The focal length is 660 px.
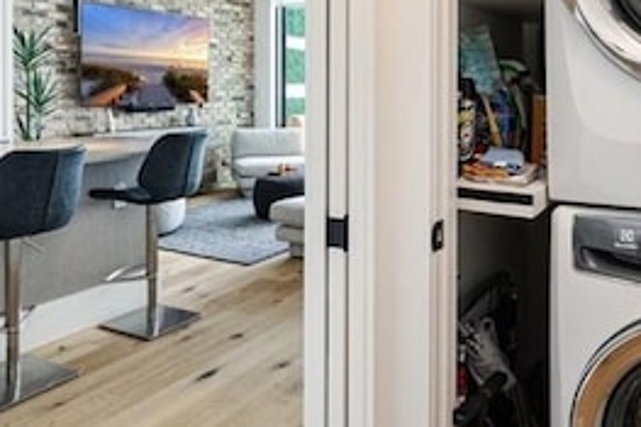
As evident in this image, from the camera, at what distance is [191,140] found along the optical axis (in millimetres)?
3251

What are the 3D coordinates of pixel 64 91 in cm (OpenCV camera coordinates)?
(-226, -112, 591)

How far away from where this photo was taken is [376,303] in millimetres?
1203

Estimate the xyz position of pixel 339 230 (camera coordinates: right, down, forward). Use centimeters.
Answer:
(4, 2, 118)

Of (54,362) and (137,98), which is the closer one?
(54,362)

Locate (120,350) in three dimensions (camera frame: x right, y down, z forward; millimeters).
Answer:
(-891, 584, 3198)

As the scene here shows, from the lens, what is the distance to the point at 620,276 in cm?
119

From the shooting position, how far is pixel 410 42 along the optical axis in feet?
3.67

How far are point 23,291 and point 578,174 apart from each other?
275 cm

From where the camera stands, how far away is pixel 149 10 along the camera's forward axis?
651 centimetres

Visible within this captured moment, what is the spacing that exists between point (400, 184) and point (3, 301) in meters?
2.51

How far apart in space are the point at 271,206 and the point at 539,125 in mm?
3659

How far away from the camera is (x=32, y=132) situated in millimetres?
5652

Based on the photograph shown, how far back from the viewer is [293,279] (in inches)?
165

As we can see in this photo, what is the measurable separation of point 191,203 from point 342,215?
5.67 m

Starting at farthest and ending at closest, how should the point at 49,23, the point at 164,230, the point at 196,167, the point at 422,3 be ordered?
the point at 49,23, the point at 164,230, the point at 196,167, the point at 422,3

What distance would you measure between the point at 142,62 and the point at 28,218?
420 cm

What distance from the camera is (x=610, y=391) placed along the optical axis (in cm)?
122

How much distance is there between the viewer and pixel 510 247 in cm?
195

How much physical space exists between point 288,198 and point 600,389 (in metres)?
4.06

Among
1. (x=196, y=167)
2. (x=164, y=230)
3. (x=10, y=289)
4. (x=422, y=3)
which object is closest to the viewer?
(x=422, y=3)

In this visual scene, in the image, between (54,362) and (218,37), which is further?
(218,37)

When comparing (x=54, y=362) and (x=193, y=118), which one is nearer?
(x=54, y=362)
